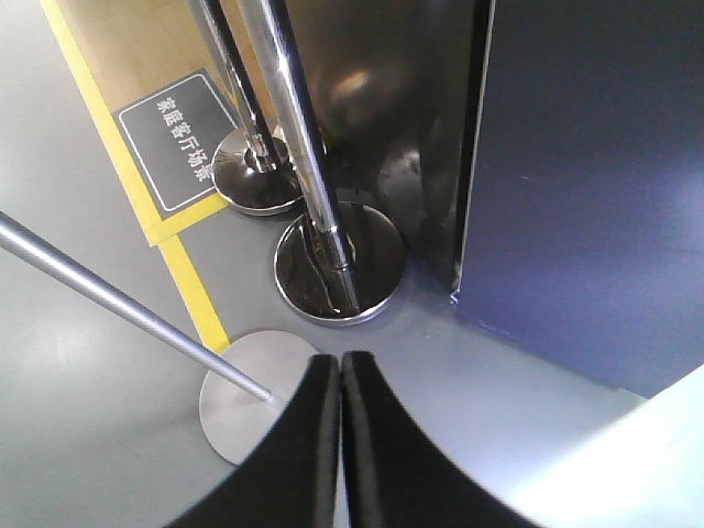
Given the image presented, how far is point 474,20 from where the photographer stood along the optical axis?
52.8 cm

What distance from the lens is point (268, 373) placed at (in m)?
1.140

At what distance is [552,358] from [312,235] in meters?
0.560

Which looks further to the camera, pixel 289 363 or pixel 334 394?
pixel 289 363

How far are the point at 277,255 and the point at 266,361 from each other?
0.788ft

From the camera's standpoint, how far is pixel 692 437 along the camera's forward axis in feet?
3.208

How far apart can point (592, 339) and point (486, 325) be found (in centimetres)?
24.3

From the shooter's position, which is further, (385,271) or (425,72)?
(385,271)

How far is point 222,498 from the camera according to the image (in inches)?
3.15

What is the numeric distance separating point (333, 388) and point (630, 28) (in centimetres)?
42.7

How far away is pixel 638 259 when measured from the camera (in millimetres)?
633

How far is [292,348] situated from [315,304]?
0.106 m

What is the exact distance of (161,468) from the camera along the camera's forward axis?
3.695ft

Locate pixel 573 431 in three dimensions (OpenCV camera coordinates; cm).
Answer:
(43.8, 35.1, 101.6)

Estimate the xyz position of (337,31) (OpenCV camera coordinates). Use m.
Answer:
(-0.001, -0.338, 0.868)

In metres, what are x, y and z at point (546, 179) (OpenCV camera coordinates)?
(0.237, -0.072, 0.620)

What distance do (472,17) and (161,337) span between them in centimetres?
49.5

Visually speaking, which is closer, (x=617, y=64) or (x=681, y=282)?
(x=617, y=64)

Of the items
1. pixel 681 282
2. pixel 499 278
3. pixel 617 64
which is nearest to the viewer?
pixel 617 64

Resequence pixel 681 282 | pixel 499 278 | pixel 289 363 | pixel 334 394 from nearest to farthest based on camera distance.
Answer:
pixel 334 394
pixel 681 282
pixel 499 278
pixel 289 363

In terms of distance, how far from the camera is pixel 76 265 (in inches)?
19.91

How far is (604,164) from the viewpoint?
1.794 feet

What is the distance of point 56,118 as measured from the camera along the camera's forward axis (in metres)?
1.600
